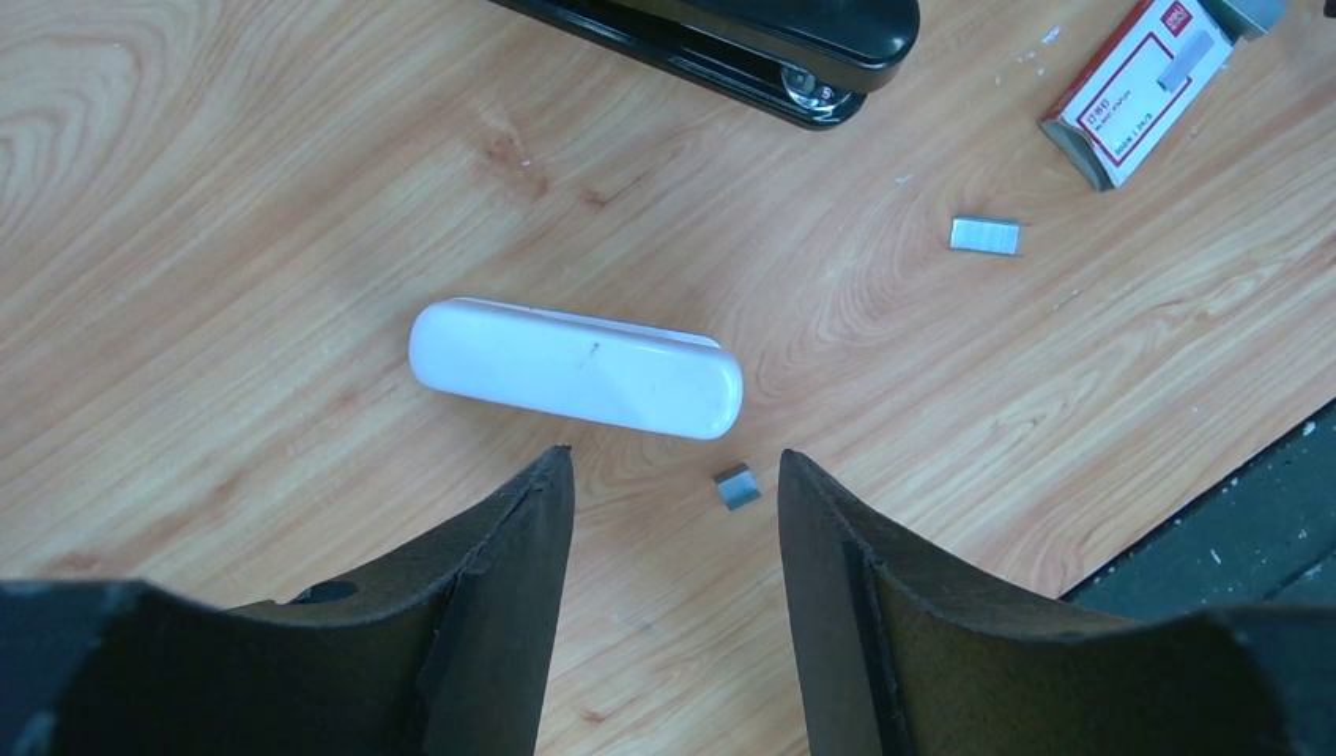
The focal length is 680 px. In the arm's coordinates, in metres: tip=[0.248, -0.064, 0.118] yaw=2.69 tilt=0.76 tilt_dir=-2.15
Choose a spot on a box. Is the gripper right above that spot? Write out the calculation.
Box: at (1161, 55)
Going straight down, the gripper lands at: (652, 413)
Gap right in the image ≈ 0.196 m
Gap up in the image ≈ 0.127 m
Image right, in the arm's axes = (cos(yaw), sin(yaw)) = (cos(2.69), sin(2.69)) = (-0.900, 0.436)
Image up, in the arm's axes = (-sin(yaw), cos(yaw)) = (-0.436, -0.900)
Move = gap right × image right + gap up × image up = 0.196 × (-0.900, 0.436) + 0.127 × (-0.436, -0.900) = (-0.232, -0.029) m
Goal = tip + move = (0.248, -0.064) + (-0.232, -0.029) = (0.016, -0.093) m
Length of the move = √((-0.232)² + (-0.029)²) = 0.234 m
Lined up (within 0.02 m)? 0.234 ≥ 0.02, so no
